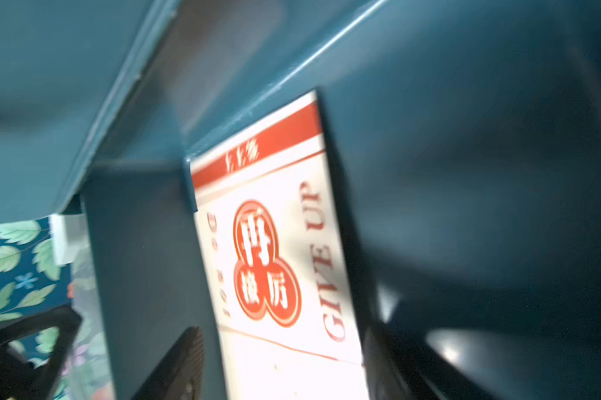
Would the bowed red postcard near x=266, y=220 remain out ahead of the end effector after it moves 3.3 inches forward? True or false? False
What lateral offset do the fingertips have to make up to be aligned with the bowed red postcard near x=266, y=220? Answer in a sentence. The horizontal offset in the image from the tool tip to the bowed red postcard near x=266, y=220 is 0.1 inches left.
